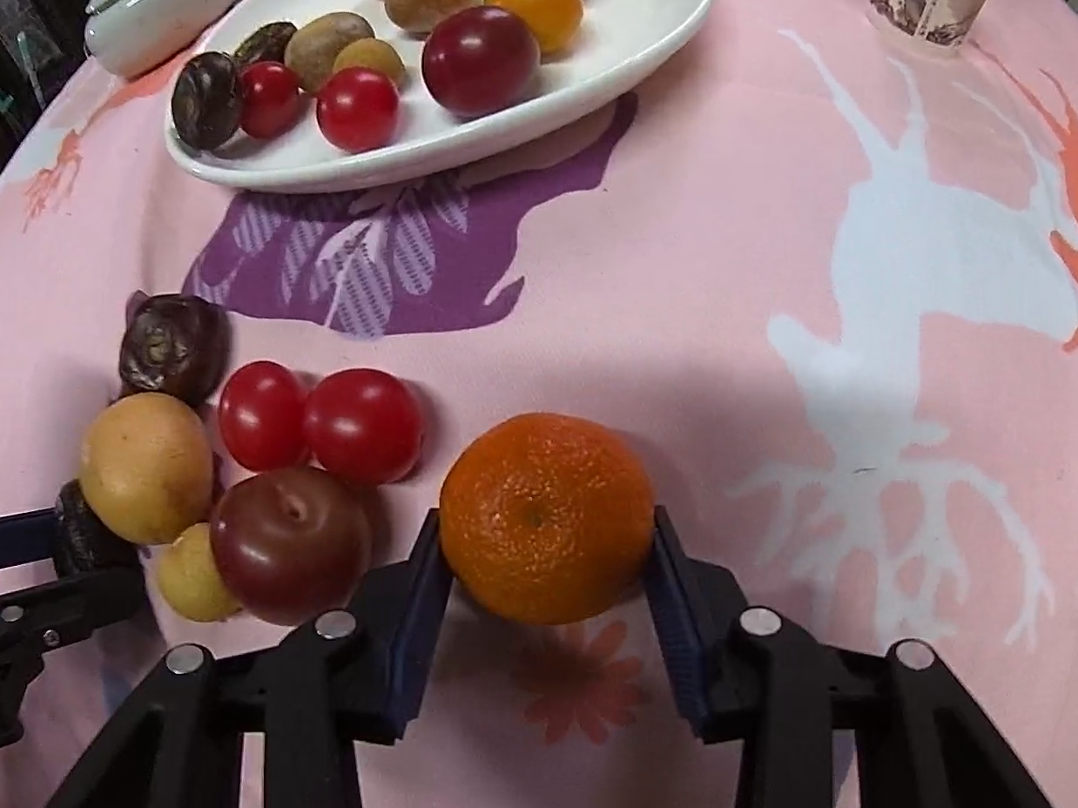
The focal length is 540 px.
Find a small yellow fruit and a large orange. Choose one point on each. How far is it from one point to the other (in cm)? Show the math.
Small yellow fruit: pixel (187, 574), depth: about 11.1 cm
Large orange: pixel (549, 500), depth: about 9.8 cm
Gap across the image: about 10.0 cm
Depth gap = 11.1 - 9.8 = 1.3 cm
Straight-line distance = sqrt(gap across the image^2 + depth gap^2) = sqrt(10.0^2 + 1.3^2) = 10.1 cm
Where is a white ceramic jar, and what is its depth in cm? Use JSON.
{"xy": [167, 8], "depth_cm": 22.6}
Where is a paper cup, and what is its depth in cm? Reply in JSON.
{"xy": [917, 4], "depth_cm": 15.1}
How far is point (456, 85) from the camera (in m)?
0.152
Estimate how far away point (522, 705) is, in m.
0.113
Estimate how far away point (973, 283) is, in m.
0.131
